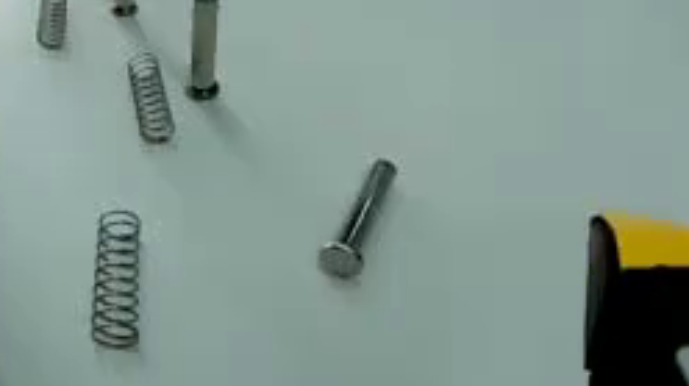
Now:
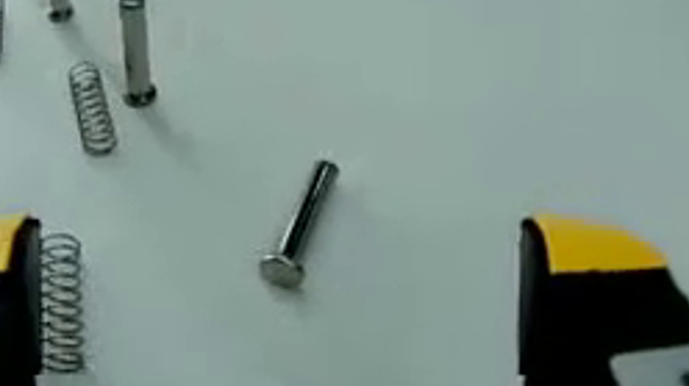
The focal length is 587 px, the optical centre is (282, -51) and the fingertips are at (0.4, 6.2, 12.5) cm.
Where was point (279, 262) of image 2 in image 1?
[339, 250]
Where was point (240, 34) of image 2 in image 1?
[299, 40]
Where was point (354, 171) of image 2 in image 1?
[407, 171]
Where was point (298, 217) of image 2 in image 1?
[360, 211]
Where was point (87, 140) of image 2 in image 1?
[144, 127]
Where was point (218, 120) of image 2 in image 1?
[274, 117]
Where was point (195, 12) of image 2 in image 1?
[256, 17]
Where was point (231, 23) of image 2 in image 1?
[291, 30]
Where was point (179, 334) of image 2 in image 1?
[234, 316]
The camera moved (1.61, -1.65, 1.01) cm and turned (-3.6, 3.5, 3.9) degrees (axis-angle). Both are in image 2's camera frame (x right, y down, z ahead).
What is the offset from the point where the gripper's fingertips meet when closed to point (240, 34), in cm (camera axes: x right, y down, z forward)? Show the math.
Same point in image 1: (299, 40)
Lens distortion: small
Without the rotation = (299, 40) rotated by (3.6, -3.5, -3.9) degrees = (268, 2)
Shift in y = 2 - 34 = -32 px
Pixels from centre = 2 - (-51) = 53 px
Depth = (focal length * move down - pixels from centre * move ahead) / shift = (587 * (-1.65) - 53 * 1.01) / (-32) = (-968.55 - 53.53) / (-32) = -1022.08 / (-32) = 31.9 cm
Right of the camera = (x - centre x) * depth / focal length = (240 - 282) * 31.9 / 587 = -2.3 cm
Down from the camera = (y - centre y) * depth / focal length = (34 - (-51)) * 31.9 / 587 = 4.6 cm
Offset = (right, down, depth) - fingertips = (-2.3, 4.6, 31.9) - (0.4, 6.2, 12.5) = (-2.7, -1.6, 19.4) cm
Between the fingers? no
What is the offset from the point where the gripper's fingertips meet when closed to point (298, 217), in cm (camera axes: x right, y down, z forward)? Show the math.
Same point in image 1: (360, 211)
Lens distortion: large, but it mostly cancels out here
Without the rotation = (360, 211) rotated by (3.6, -3.5, -3.9) degrees = (338, 162)
Shift in y = 162 - 217 = -55 px
Pixels from centre = 162 - (-51) = 213 px
Depth = (focal length * move down - pixels from centre * move ahead) / shift = (587 * (-1.65) - 213 * 1.01) / (-55) = (-968.55 - 215.13) / (-55) = -1183.68 / (-55) = 21.5 cm
Right of the camera: about 0.6 cm
Down from the camera: about 10.6 cm
Offset = (right, down, depth) - fingertips = (0.6, 10.6, 21.5) - (0.4, 6.2, 12.5) = (0.2, 4.4, 9.0) cm
Between the fingers? no
